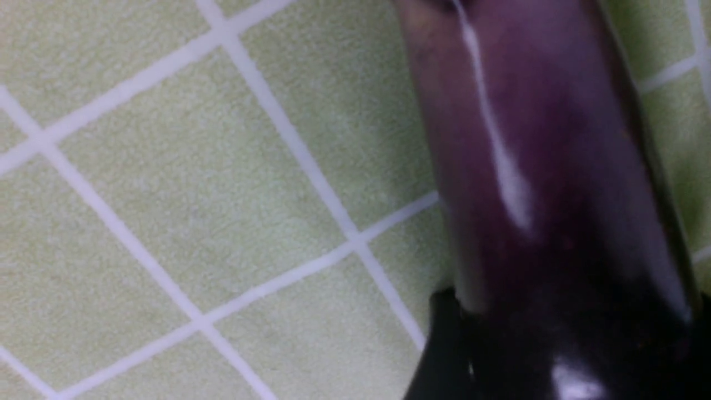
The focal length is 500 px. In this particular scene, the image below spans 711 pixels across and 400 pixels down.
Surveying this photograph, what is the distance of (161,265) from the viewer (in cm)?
10.5

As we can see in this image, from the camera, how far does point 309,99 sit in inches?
3.78

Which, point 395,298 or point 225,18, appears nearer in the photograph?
point 225,18

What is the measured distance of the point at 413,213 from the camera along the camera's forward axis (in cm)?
10.9

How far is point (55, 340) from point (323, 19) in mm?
88

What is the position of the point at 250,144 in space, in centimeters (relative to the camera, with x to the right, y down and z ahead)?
(-2.2, -1.2, 9.8)

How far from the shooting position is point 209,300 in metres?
0.11

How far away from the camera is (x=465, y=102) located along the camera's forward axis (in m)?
0.07

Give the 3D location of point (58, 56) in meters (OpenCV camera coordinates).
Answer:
(-0.053, -0.026, 0.087)

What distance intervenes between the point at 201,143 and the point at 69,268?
0.04m

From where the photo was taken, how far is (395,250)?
0.11 metres

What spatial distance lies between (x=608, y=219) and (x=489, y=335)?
1.11 inches

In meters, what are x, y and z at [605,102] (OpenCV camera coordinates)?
(0.034, -0.015, 0.073)

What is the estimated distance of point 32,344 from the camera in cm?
10.9

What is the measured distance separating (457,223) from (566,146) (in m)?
0.02

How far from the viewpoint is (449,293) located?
4.52 inches

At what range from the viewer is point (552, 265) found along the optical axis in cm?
7.8

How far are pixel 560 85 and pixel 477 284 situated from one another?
3.5cm

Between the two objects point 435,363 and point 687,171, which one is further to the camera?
point 687,171

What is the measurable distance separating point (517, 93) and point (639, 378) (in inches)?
1.95

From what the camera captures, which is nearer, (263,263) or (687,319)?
(687,319)
